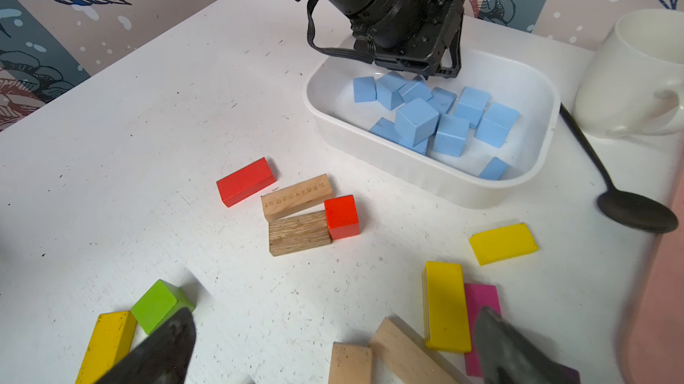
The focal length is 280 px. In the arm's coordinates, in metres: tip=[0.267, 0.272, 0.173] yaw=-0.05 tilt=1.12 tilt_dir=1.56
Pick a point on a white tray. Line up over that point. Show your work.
White tray: pixel (517, 86)
Spot straight below the gripper: (351, 358)
Gap right in the image ≈ 0.192 m
Gap up in the image ≈ 0.234 m
Image right, in the arm's axes = (cos(yaw), sin(yaw)) = (cos(-0.05), sin(-0.05)) = (0.999, -0.050)
Image up, in the arm's axes = (-sin(yaw), cos(yaw)) = (0.050, 0.999)
Move = gap right × image right + gap up × image up = 0.192 × (0.999, -0.050) + 0.234 × (0.050, 0.999) = (0.204, 0.224) m
Target = tip + move = (0.267, 0.272) + (0.204, 0.224) = (0.471, 0.496) m
Length of the move = √(0.204² + 0.224²) = 0.303 m
Lined up before moving (within 0.02 m)? 0.303 ≥ 0.02, so no
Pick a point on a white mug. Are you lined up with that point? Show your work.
White mug: pixel (661, 88)
Spot straight below the gripper: (351, 358)
Gap right in the image ≈ 0.275 m
Gap up in the image ≈ 0.178 m
Image right, in the arm's axes = (cos(yaw), sin(yaw)) = (cos(-0.05), sin(-0.05)) = (0.999, -0.050)
Image up, in the arm's axes = (-sin(yaw), cos(yaw)) = (0.050, 0.999)
Move = gap right × image right + gap up × image up = 0.275 × (0.999, -0.050) + 0.178 × (0.050, 0.999) = (0.284, 0.164) m
Target = tip + move = (0.267, 0.272) + (0.284, 0.164) = (0.551, 0.436) m
Length of the move = √(0.284² + 0.164²) = 0.328 m
Lined up (within 0.02 m)? 0.328 ≥ 0.02, so no
